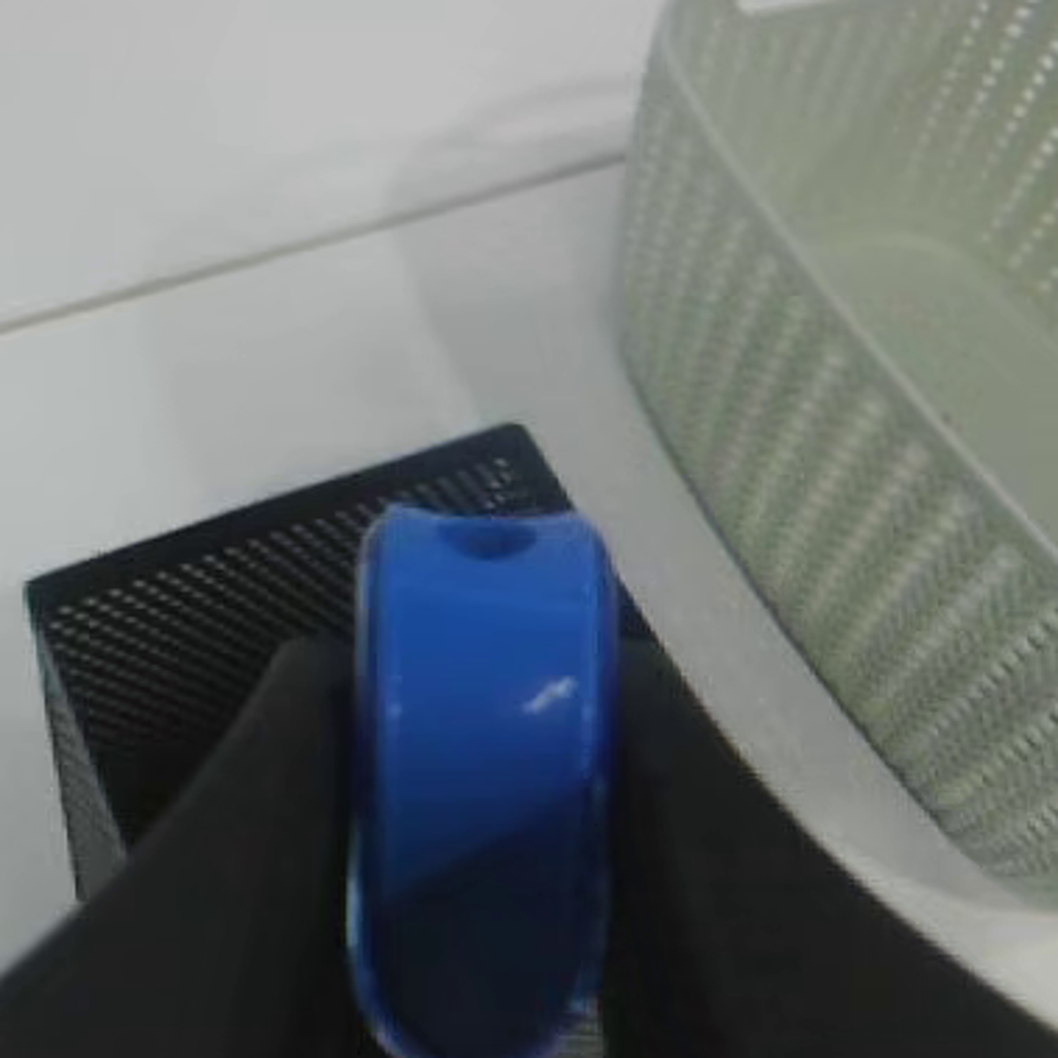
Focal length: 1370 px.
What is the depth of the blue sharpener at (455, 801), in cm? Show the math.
Actual span ≈ 1.8 cm
Opposite edges: (354, 798), (611, 808)
Span in pixels = √((611 - 354)² + (808 - 798)²) = 257 px
Distance from the camera = focal length · actual span / span in pixels = 1370 · 1.8 / 257 = 9.6 cm
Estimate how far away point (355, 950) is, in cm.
9.9
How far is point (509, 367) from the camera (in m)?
0.35
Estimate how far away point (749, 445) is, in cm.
28.9
